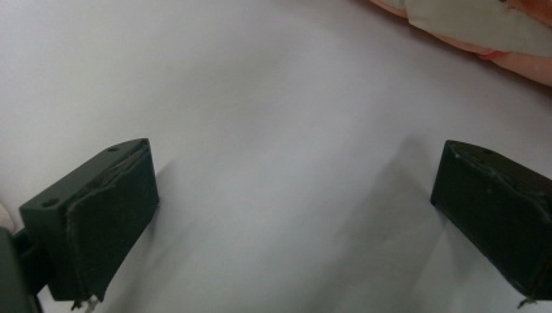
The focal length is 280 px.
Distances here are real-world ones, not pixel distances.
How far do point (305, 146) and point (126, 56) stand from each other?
8.8cm

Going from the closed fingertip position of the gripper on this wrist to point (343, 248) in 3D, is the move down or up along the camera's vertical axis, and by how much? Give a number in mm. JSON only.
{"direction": "down", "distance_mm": 35}

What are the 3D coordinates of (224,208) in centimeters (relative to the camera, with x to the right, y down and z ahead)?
(-1.8, 1.7, 9.7)

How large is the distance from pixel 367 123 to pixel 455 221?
0.048 meters

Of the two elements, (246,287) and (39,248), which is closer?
(39,248)

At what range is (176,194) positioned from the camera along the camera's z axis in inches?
3.82

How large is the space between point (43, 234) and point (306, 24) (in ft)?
0.416

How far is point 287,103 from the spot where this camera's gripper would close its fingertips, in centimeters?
1.9

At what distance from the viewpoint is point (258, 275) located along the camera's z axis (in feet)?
0.286

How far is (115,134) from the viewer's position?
106mm

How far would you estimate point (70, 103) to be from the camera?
0.369 feet

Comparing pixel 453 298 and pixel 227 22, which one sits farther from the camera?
pixel 227 22

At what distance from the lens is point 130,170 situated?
0.238 feet

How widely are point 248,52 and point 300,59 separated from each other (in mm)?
23

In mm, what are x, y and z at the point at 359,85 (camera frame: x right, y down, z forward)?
(36, -30, 120)

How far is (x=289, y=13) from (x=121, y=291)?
13.0 centimetres

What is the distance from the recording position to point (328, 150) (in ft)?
0.351

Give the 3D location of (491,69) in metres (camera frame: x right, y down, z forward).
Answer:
(0.097, -0.039, 0.126)

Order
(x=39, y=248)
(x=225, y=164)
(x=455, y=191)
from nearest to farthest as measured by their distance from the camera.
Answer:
1. (x=39, y=248)
2. (x=455, y=191)
3. (x=225, y=164)

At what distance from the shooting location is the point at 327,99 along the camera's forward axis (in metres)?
0.117

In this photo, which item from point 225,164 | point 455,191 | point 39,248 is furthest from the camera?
point 225,164

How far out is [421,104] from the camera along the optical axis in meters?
0.117

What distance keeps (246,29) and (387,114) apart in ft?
0.244

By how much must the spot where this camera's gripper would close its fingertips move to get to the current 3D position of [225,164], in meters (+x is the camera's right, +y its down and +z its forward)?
(-0.023, 0.008, -0.004)

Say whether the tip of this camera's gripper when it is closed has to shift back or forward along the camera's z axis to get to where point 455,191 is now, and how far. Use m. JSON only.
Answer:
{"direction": "back", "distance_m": 0.029}

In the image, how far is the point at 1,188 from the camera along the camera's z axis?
9.7 cm
